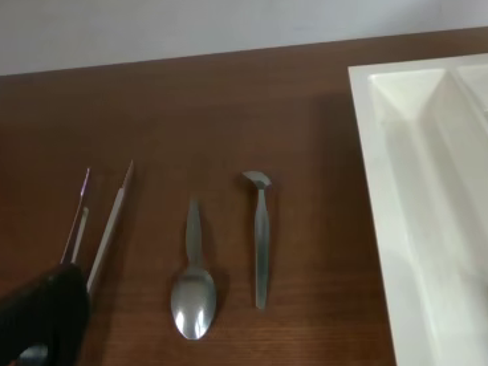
Which way — right or left — should the gripper move to line up with the shiny spoon-like utensil @ 256,177?
left
Would you say the spoon @ 191,301 sits to the left of the claw? Reply YES or NO.
YES
Which direction in the image, down or up, should the shiny spoon-like utensil @ 256,177 be moved toward the spoon @ 191,301?
down
Say the robot moves its gripper 6.4 inches forward in the direction it's pointing. Would the fingertips end up past where they'd be level with the spoon @ 191,301? Reply YES or NO.
YES
